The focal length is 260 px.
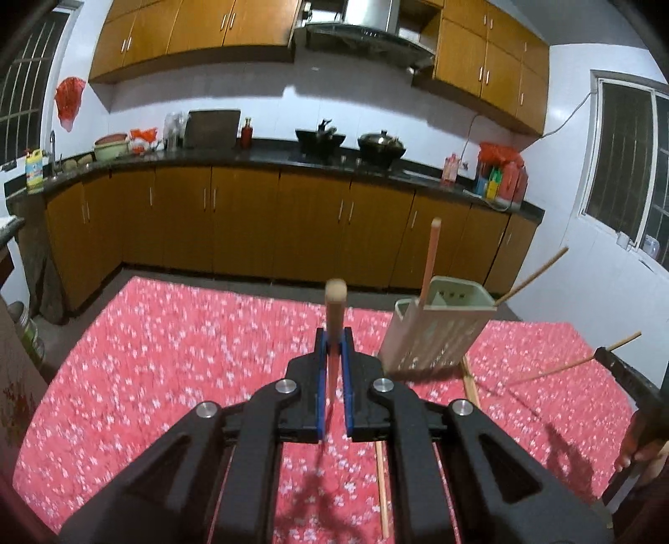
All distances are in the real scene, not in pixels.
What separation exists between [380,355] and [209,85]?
202.3 centimetres

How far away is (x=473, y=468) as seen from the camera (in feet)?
0.131

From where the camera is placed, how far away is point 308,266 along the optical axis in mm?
1531

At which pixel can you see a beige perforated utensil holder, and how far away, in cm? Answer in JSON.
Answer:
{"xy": [439, 324], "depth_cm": 28.4}

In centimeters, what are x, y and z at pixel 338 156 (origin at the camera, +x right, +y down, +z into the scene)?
(3.4, -74.0, 152.3)

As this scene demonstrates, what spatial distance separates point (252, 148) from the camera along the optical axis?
1.560 metres

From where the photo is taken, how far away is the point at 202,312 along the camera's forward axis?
385mm

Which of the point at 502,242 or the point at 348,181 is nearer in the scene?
the point at 348,181

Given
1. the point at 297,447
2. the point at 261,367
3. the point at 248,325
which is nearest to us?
the point at 297,447

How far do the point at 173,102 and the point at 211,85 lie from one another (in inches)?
13.21

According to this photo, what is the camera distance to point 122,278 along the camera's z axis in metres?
1.284

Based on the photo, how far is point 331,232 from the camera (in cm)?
143.2

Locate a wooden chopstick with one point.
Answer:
[335, 312]

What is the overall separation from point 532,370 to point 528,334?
14.0 centimetres

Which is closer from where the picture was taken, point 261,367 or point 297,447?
point 297,447

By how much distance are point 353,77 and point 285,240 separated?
1270mm

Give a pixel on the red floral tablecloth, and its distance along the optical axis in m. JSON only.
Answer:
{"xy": [167, 360], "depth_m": 0.288}

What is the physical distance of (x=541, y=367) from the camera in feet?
1.264

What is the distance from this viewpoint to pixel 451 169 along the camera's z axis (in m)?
1.735

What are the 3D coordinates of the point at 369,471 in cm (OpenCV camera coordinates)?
(3.9, 21.6, 21.7)
